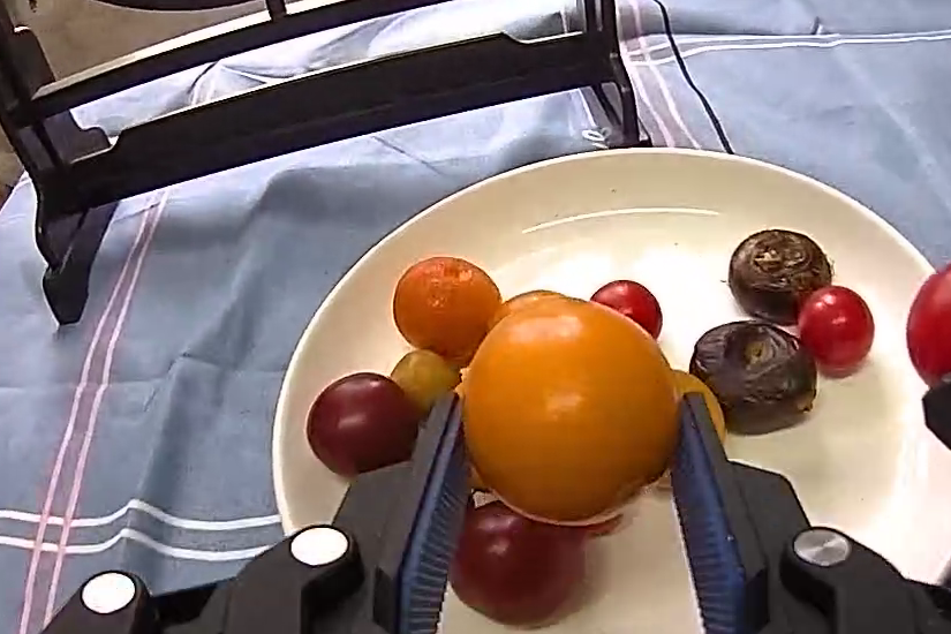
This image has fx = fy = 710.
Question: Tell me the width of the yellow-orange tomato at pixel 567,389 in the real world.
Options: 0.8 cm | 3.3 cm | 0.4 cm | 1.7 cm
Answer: 3.3 cm

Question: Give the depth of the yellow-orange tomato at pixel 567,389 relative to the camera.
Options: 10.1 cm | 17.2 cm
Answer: 10.1 cm

